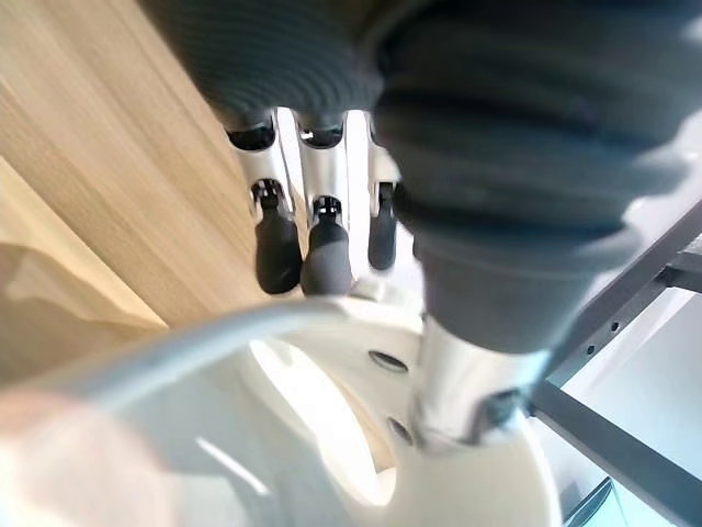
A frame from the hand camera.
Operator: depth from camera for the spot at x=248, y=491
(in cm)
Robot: From where the picture was taken, the spot at x=248, y=491 is about 10.8 cm away.
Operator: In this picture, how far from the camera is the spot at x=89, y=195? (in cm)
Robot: From the lens, the spot at x=89, y=195 is about 12.7 cm away.
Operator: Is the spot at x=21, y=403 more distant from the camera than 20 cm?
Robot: Nope.
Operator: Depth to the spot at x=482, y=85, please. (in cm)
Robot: The z-distance from the camera to the spot at x=482, y=85 is 4.3 cm.
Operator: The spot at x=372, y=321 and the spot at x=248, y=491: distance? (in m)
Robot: The straight-line distance between the spot at x=372, y=321 and the spot at x=248, y=491 is 0.076 m.
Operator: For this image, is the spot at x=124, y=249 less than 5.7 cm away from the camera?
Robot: Nope.
